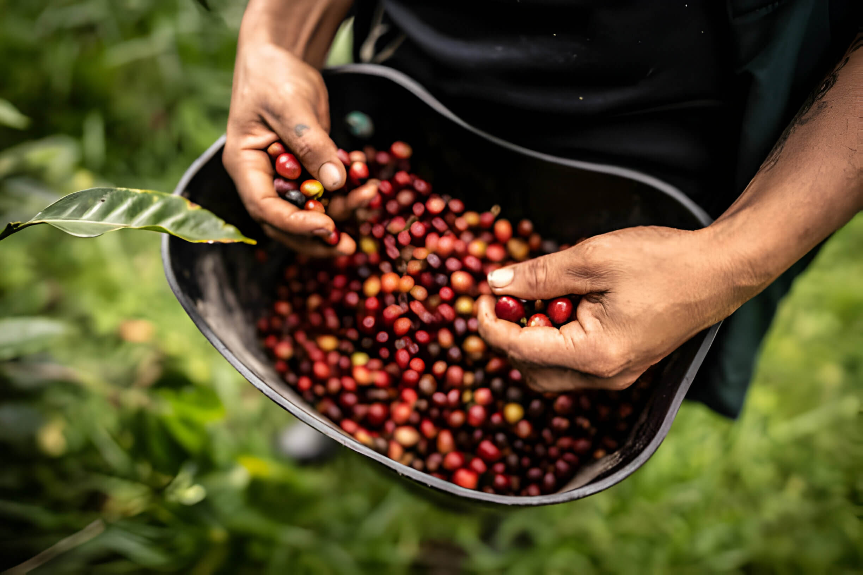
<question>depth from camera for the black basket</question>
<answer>It's about 353mm away.</answer>
